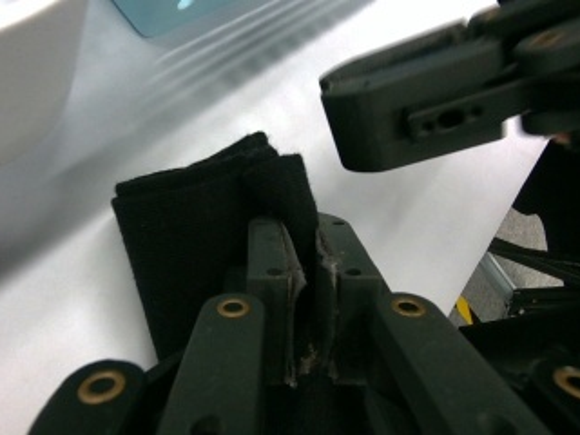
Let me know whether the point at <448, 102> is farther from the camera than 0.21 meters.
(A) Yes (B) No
(B) No
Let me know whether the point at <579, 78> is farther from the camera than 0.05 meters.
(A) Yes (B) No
(A) Yes
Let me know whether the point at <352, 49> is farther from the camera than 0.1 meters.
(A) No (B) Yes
(B) Yes
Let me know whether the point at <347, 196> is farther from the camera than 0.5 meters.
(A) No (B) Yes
(A) No
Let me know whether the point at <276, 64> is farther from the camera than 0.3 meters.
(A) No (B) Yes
(A) No
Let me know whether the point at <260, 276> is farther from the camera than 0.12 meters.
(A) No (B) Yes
(A) No
